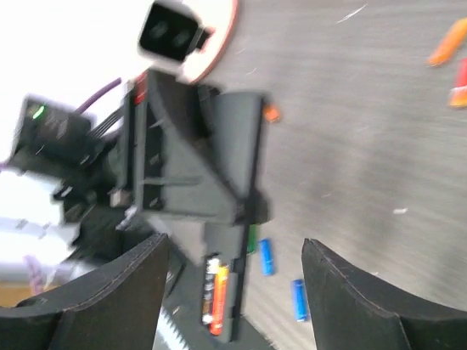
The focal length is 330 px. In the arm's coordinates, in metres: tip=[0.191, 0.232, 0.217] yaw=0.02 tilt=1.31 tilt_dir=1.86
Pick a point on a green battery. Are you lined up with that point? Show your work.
Green battery: at (253, 229)
Spot straight below the gripper: (405, 277)
Gap right in the image ≈ -0.022 m
Gap up in the image ≈ 0.016 m
Image right, in the arm's axes = (cos(yaw), sin(yaw)) = (cos(0.02), sin(0.02)) = (1.000, 0.020)
Image up, in the arm's axes = (-sin(yaw), cos(yaw)) = (-0.020, 1.000)
Move = gap right × image right + gap up × image up = -0.022 × (1.000, 0.020) + 0.016 × (-0.020, 1.000) = (-0.022, 0.016) m
Target = tip + move = (0.191, 0.232) + (-0.022, 0.016) = (0.169, 0.248) m
Distance to move = √((-0.022)² + 0.016²) = 0.027 m
Lined up (within 0.02 m)? 0.027 ≥ 0.02, so no
